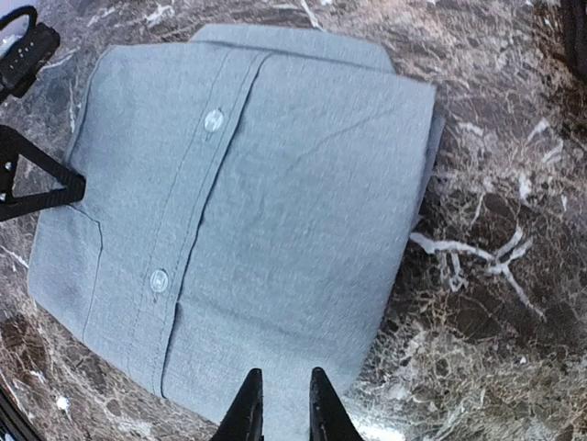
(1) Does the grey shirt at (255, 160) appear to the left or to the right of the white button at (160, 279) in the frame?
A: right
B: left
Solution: A
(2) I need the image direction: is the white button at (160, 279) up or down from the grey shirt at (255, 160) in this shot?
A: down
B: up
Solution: A
